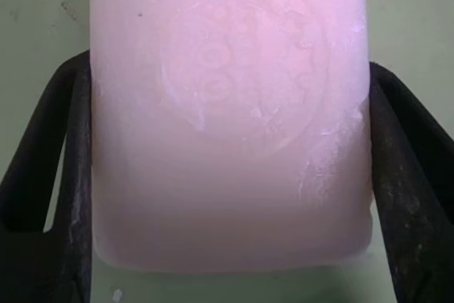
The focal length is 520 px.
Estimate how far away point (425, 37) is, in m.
0.135
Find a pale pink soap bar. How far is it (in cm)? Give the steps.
Location: (230, 36)
Endpoints: (92, 73), (368, 69)
Apparent size = √((368 − 92)² + (73 − 69)²) = 276 px
True size ≈ 6.2 cm
Depth = focal length × true size ÷ apparent size = 520 × 6.2 ÷ 276 = 11.7 cm
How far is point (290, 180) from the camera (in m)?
0.112
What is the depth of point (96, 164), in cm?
11.6
